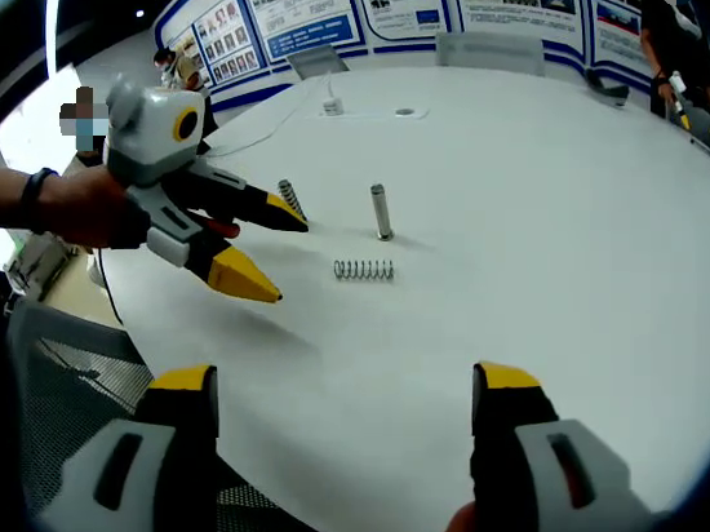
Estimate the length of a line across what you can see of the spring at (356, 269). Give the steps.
True size: about 5.3 cm
Opposite edges: (334, 269), (394, 269)
Size in the image = 394 - 334 = 60 px
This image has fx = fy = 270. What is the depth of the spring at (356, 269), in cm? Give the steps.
Depth = focal length * true size / size in the image = 270 * 5.3 / 60 = 23.9 cm
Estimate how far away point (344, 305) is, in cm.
22.0
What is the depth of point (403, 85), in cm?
68.7
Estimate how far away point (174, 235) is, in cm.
13.6
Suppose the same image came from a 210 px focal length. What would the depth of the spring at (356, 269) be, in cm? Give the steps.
Depth = focal length * true size / size in the image = 210 * 5.3 / 60 = 18.6 cm
